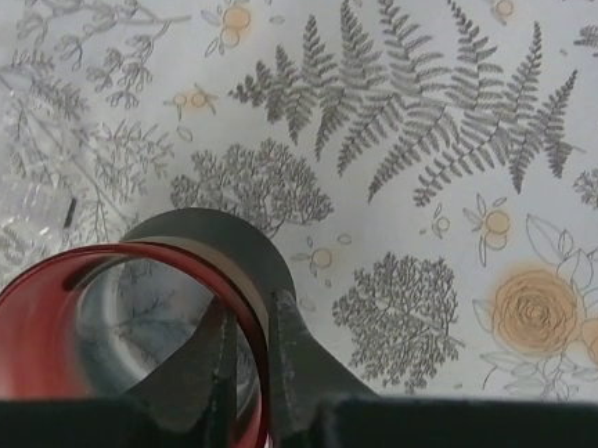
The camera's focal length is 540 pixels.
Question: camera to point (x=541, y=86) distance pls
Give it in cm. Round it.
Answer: 26 cm

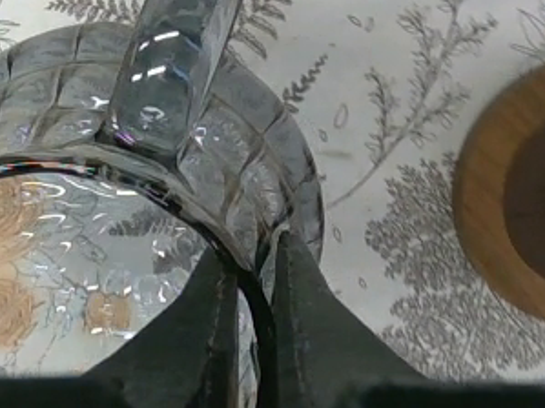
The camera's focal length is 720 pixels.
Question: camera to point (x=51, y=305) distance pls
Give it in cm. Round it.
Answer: 23 cm

